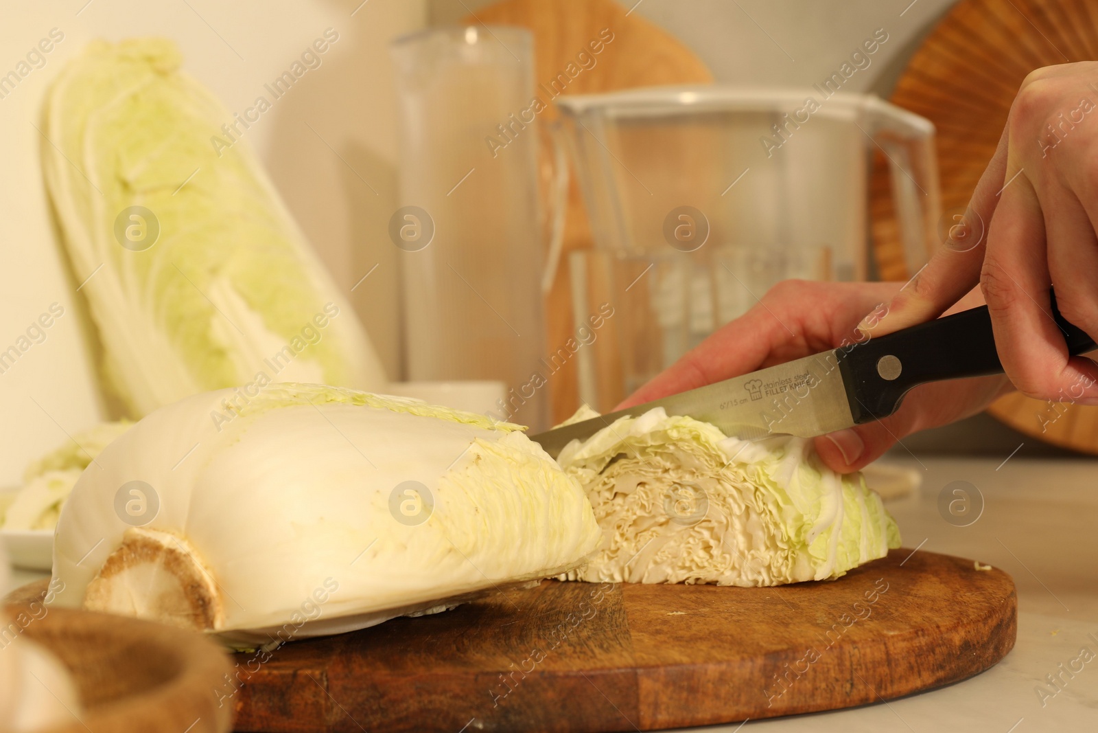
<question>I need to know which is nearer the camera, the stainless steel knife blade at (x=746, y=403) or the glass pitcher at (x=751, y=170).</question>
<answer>the stainless steel knife blade</answer>
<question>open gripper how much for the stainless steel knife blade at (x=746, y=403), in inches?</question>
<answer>about 1.1 in</answer>
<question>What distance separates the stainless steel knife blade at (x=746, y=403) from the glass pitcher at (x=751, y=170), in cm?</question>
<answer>about 31.8 cm</answer>
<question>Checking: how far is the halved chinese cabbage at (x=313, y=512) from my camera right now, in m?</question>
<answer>about 0.482 m</answer>
